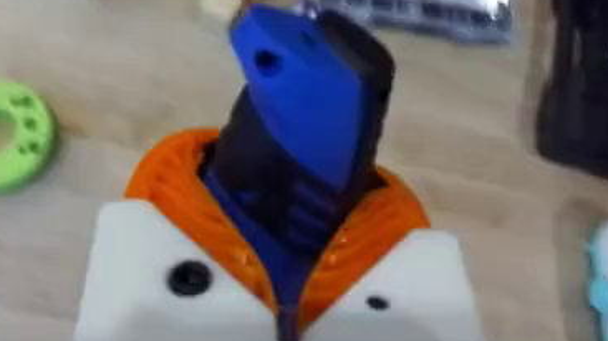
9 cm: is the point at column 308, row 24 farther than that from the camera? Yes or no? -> Yes
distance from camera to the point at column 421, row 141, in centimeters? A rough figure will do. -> 54 cm
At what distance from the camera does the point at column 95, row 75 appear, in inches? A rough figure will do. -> 20 in
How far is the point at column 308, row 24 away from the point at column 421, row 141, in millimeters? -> 396 mm
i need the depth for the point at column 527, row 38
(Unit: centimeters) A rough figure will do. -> 60 cm
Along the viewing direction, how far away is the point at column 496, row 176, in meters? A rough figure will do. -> 0.55 m
